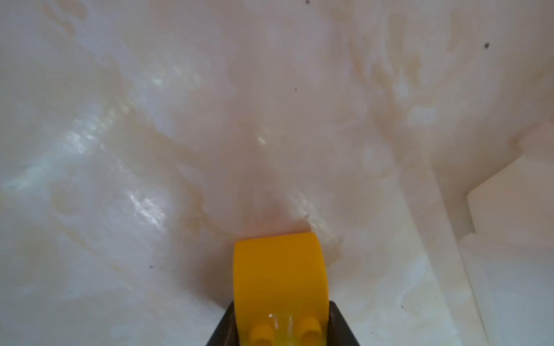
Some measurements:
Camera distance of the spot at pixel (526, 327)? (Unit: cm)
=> roughly 7.8 centimetres
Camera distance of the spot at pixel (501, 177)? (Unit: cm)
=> roughly 9.7 centimetres
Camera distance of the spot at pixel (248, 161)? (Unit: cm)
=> roughly 8.0 centimetres
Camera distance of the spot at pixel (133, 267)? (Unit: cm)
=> roughly 8.3 centimetres
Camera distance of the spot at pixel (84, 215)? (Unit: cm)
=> roughly 7.5 centimetres
